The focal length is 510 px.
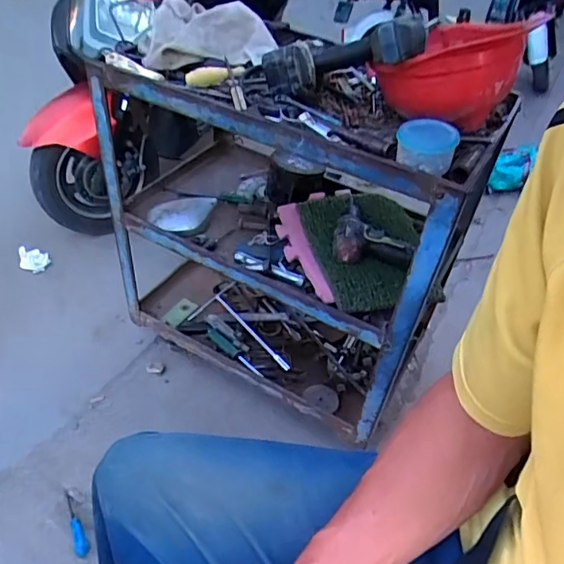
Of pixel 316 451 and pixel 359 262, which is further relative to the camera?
pixel 359 262

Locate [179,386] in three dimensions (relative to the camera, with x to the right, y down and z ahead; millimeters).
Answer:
(-240, 246, 1203)

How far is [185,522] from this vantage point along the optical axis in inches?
19.53

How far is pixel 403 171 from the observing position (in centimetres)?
67.5

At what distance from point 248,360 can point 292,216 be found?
1.151ft

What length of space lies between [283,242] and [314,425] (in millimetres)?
386

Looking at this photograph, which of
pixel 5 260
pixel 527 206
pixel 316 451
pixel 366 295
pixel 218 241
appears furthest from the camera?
pixel 5 260

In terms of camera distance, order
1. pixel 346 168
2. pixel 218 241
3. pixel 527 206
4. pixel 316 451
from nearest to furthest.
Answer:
pixel 527 206 < pixel 316 451 < pixel 346 168 < pixel 218 241

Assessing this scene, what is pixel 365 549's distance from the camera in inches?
16.18

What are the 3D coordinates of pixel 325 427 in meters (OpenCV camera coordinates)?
(0.090, 0.302, 1.062)

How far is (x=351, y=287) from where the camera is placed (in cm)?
90.3

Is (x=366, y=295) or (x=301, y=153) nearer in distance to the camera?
(x=301, y=153)

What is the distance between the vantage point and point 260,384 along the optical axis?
43.54 inches

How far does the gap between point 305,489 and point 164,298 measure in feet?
2.833

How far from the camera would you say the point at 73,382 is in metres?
1.274

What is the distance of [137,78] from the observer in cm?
78.4

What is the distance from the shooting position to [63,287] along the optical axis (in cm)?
139.0

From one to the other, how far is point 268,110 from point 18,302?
91.8 centimetres

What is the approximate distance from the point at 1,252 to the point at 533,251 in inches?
58.49

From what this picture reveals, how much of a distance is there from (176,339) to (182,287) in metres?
0.178

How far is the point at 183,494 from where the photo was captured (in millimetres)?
511

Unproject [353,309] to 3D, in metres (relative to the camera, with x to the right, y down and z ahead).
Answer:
(0.124, 0.048, 0.890)

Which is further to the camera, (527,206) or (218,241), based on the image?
(218,241)
